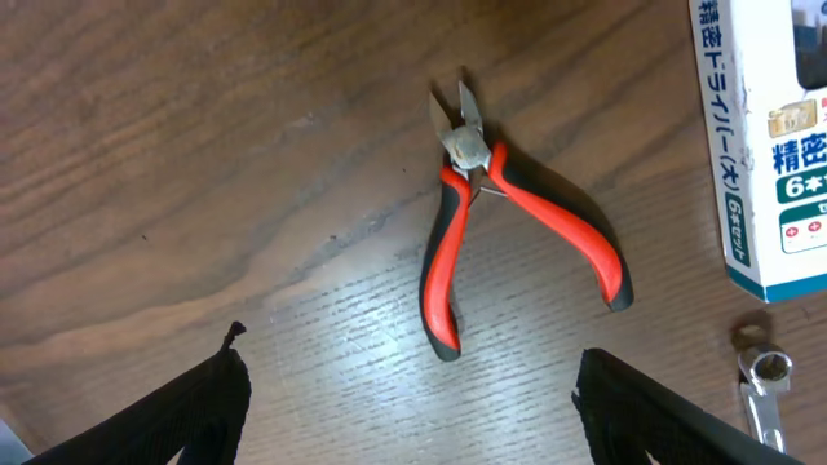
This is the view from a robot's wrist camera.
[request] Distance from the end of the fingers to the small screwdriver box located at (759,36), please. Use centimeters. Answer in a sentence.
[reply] Measured from the fingertips, the small screwdriver box is 13.5 cm away.
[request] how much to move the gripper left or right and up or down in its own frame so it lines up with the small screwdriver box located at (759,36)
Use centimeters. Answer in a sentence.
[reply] Aligning the claw with the small screwdriver box located at (759,36) in the tool frame takes 9.9 cm to the right and 7.2 cm up.
